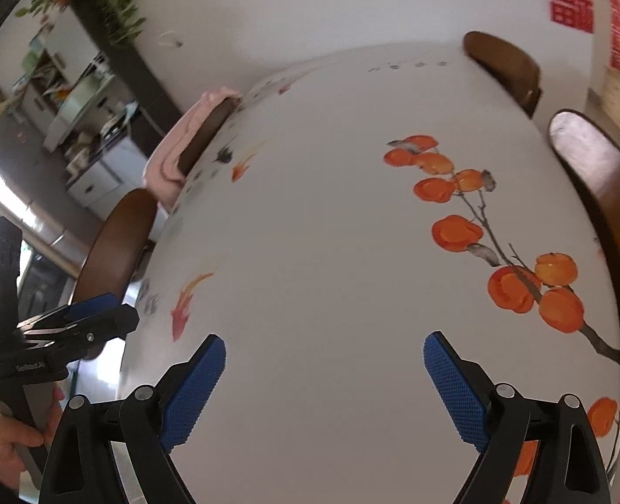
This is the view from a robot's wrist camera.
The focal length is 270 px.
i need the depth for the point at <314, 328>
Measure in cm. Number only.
29.2
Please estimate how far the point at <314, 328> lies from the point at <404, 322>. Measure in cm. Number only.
9.9
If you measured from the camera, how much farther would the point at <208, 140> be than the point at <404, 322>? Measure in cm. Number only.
50.0
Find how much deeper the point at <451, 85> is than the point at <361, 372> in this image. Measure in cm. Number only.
22.0
